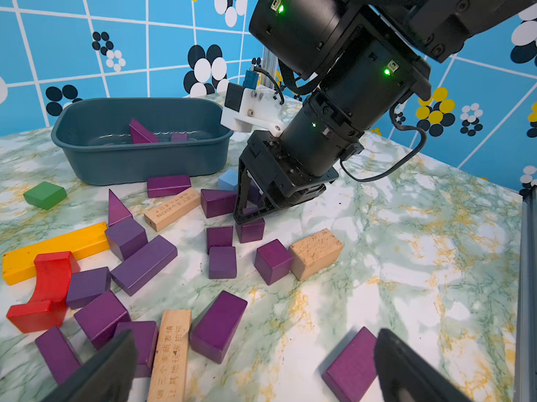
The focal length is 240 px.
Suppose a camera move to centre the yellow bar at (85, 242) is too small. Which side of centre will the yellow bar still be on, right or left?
left
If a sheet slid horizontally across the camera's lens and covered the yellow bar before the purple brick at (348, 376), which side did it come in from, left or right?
left
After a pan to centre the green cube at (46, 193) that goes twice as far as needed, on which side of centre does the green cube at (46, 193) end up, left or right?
right
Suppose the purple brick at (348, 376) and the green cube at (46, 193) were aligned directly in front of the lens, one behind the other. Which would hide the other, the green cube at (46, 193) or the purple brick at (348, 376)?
the purple brick
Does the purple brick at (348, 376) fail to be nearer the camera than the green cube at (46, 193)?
no
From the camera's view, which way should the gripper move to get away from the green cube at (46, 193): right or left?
right
